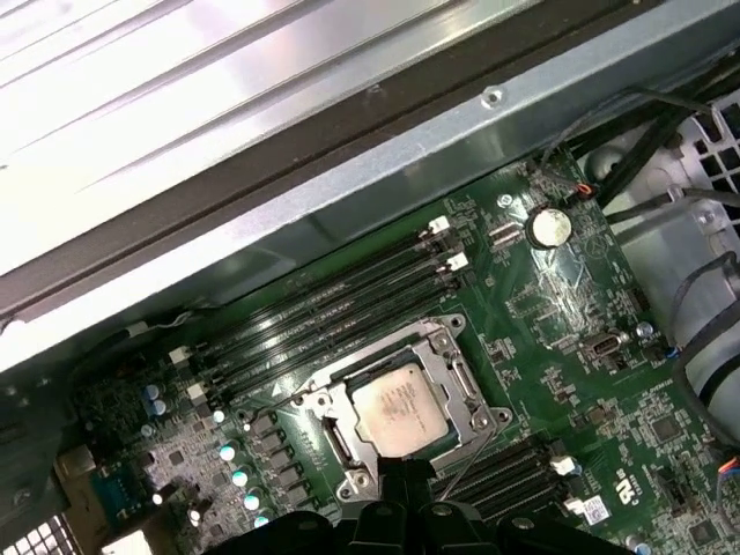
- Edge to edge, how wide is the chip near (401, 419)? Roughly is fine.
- 4 cm
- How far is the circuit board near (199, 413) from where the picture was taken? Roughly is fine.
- 23 cm
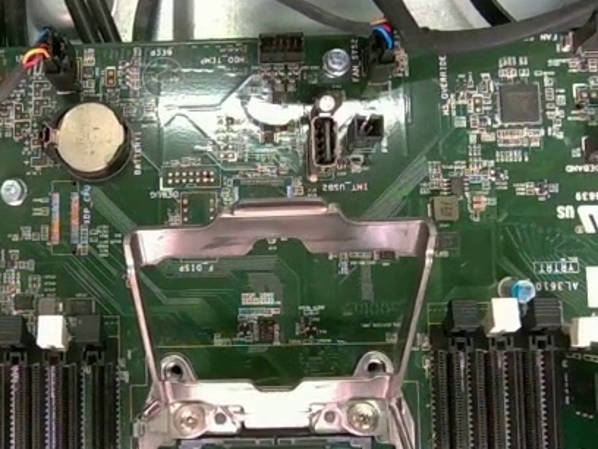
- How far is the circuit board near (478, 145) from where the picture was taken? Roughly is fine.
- 16 cm
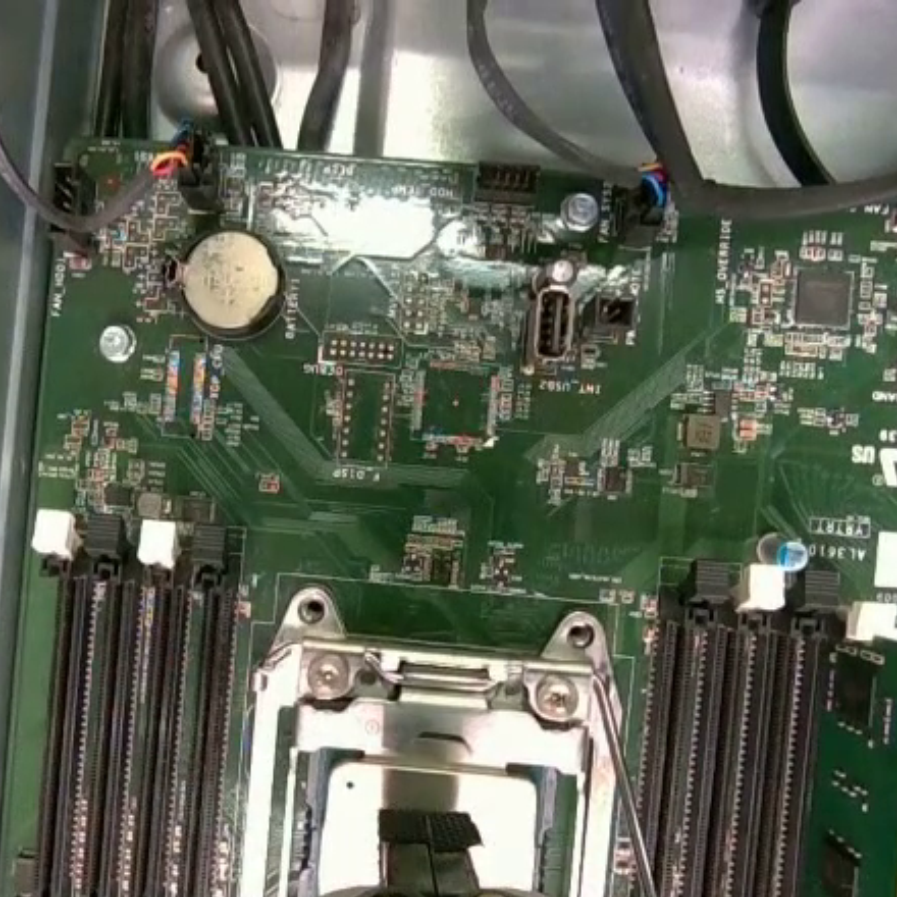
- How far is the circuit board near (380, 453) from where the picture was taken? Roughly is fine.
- 17 cm
